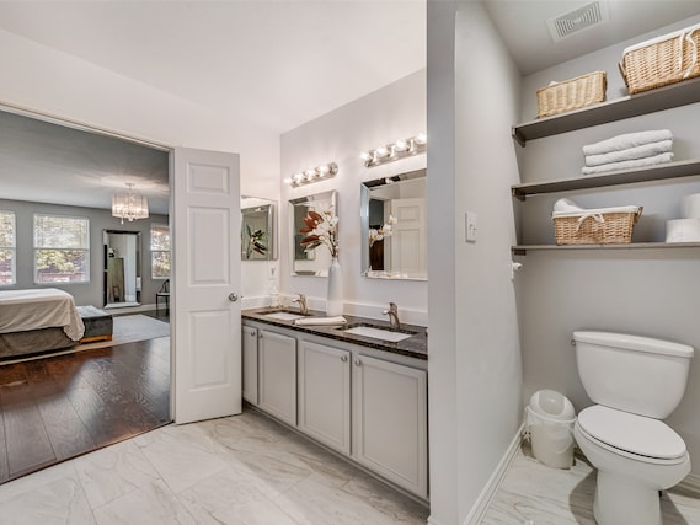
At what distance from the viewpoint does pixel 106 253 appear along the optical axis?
7.03 metres

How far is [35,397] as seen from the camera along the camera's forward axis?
281 cm

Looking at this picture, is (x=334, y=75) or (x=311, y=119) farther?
(x=311, y=119)

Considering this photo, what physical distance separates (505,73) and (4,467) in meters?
3.71

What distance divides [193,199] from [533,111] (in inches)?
97.6

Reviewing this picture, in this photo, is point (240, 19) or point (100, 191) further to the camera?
point (100, 191)

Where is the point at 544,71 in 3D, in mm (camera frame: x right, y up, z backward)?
(1242, 1224, -2125)

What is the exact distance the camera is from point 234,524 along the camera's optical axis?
1.50m

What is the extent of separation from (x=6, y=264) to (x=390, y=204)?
25.1ft

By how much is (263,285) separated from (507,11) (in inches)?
104

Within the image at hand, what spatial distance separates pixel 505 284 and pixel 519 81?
137 centimetres

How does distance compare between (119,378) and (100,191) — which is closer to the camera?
(119,378)

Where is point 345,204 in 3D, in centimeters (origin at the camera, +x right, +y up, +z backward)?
(-5, 48, -267)

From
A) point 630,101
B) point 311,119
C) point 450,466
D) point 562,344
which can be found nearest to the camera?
point 450,466

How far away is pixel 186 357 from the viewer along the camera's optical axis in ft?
8.00

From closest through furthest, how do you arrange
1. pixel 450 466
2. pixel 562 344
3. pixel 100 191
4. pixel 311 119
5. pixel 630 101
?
pixel 450 466 < pixel 630 101 < pixel 562 344 < pixel 311 119 < pixel 100 191

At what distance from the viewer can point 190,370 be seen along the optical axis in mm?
2446

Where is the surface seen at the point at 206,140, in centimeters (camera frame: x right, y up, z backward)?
(-123, 104, -272)

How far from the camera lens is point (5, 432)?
2.22 metres

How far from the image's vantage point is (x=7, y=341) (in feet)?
12.4

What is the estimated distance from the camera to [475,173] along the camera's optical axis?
59.5 inches

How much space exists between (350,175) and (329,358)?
147 cm

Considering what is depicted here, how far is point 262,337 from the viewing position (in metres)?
2.46
